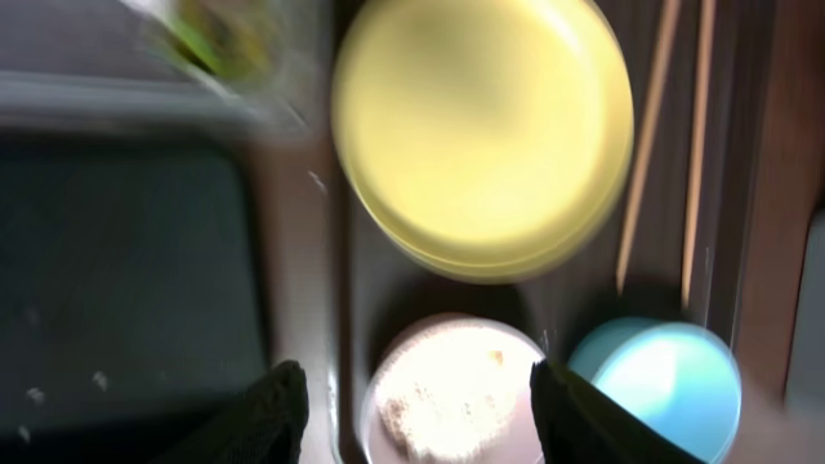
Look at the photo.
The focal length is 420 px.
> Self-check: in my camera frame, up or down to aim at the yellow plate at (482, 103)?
Shift up, then it points at the yellow plate.
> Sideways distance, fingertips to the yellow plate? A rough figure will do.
Approximately 43 mm right.
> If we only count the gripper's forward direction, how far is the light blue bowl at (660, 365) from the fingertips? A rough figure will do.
About 167 mm, forward only.
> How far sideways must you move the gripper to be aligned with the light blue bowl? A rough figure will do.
185 mm right or so.
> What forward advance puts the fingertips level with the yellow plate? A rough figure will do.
Approx. 203 mm.
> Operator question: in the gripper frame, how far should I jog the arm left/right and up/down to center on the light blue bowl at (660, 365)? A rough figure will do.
Move 185 mm right and 156 mm down.
